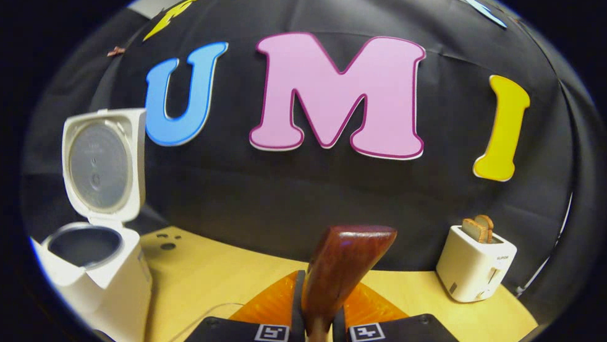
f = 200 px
is the camera less than 4 centimeters away from the handle at (340, 267)
Write 1 for yes and 0 for no. Answer: 0
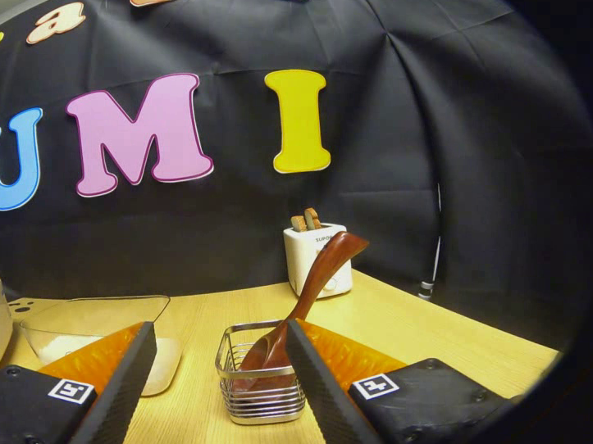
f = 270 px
is the camera less than 61 centimeters away from the pale wooden counter at (406, 336)
Write 1 for yes and 0 for no. Answer: 1
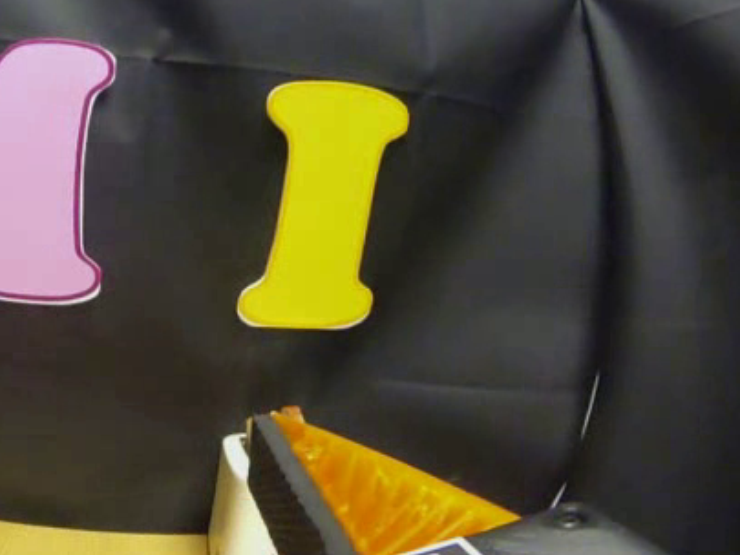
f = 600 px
is the camera less than 85 centimeters away from the white holder at (242, 537)
Write 1 for yes and 0 for no. Answer: 1
